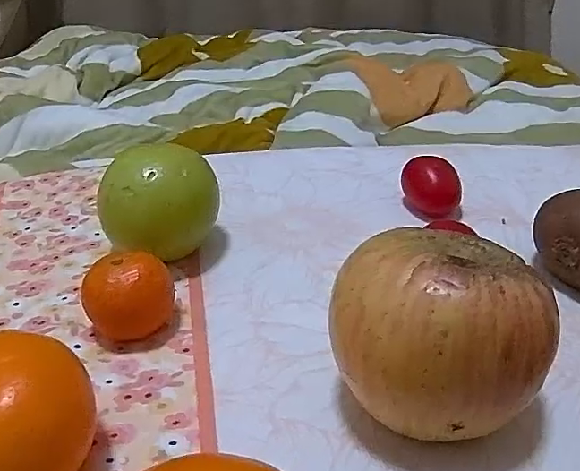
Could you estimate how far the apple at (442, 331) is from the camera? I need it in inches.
7 in

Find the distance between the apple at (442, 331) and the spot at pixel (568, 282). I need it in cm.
14 cm

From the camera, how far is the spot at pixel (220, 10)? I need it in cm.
148 cm

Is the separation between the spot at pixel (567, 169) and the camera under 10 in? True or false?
false

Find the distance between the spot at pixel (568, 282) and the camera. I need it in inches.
11 in

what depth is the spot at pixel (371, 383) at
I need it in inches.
7 in

